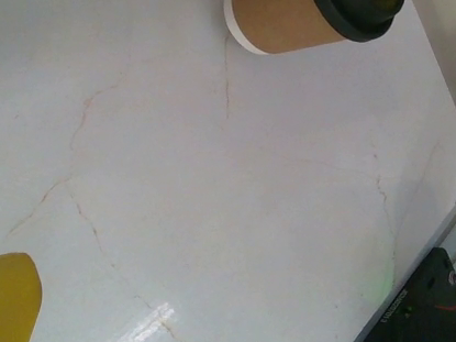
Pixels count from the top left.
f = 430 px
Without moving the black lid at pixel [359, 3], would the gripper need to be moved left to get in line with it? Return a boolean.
false
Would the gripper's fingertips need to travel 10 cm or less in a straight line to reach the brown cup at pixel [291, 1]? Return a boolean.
false
